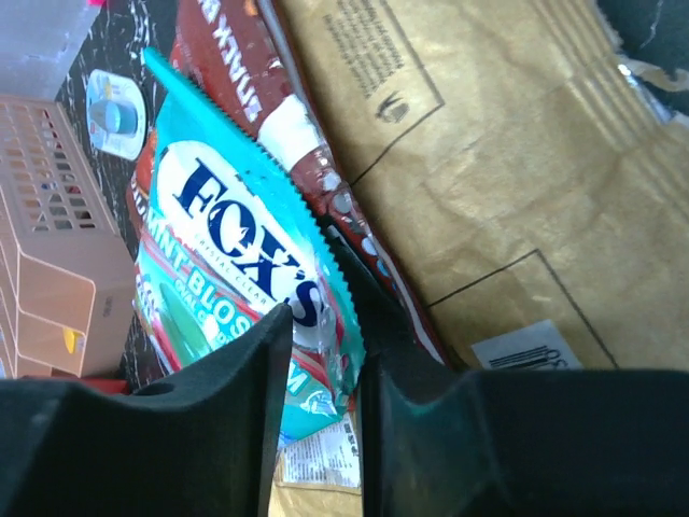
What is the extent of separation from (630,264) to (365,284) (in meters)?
0.06

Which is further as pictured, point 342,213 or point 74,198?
point 74,198

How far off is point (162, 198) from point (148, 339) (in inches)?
12.04

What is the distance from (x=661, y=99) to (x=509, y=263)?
41mm

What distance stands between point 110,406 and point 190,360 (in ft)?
0.52

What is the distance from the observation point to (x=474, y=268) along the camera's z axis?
9.3cm

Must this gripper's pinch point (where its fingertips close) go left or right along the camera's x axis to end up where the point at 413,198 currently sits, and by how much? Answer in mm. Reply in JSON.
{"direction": "right", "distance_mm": 24}

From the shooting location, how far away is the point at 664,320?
7.8 centimetres

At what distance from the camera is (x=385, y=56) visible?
9.5 cm

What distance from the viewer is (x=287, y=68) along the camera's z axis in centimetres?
10.9

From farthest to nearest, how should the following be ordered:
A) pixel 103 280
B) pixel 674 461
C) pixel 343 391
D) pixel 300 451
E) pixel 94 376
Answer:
pixel 94 376
pixel 103 280
pixel 300 451
pixel 343 391
pixel 674 461

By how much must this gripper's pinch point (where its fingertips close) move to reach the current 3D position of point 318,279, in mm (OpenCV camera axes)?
(0, -12, -24)

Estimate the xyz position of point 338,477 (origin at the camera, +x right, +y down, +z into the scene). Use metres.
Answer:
(-0.003, 0.104, 0.205)

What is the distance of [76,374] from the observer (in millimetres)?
478

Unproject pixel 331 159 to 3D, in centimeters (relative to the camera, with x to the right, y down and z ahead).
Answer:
(-0.4, -2.6, 10.7)

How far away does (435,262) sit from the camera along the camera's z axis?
98mm

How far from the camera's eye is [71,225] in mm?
423

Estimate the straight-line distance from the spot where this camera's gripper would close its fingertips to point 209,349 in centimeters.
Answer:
5.4

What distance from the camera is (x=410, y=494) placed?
0.202 feet

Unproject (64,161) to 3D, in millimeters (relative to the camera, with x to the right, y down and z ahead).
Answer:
(-322, -116, 480)

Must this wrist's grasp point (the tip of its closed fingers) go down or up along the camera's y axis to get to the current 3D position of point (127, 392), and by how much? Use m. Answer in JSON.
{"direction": "down", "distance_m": 0.134}

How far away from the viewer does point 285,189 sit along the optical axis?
119 millimetres

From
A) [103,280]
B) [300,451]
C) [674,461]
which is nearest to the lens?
[674,461]

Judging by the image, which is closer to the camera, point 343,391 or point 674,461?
point 674,461

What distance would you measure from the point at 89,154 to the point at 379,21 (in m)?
0.50

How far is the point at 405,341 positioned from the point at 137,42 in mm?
382

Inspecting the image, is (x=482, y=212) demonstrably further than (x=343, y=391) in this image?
No
